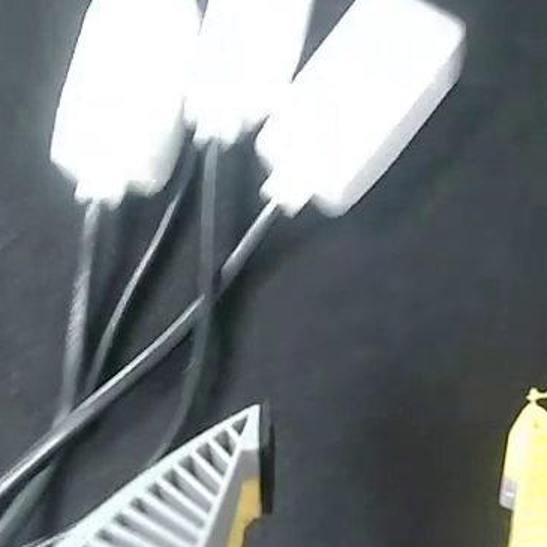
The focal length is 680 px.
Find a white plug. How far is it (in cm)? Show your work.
Position in the image: (117, 129)
Opposite edges: (63, 86), (182, 103)
Span in the image = sqrt((182 - 63)^2 + (103 - 86)^2) = 120 px
Real span: about 3.2 cm
Distance = focal length * real span / span in the image = 680 * 3.2 / 120 = 18.1 cm
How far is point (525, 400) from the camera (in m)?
0.167
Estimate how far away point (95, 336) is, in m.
0.183
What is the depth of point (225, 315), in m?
0.181
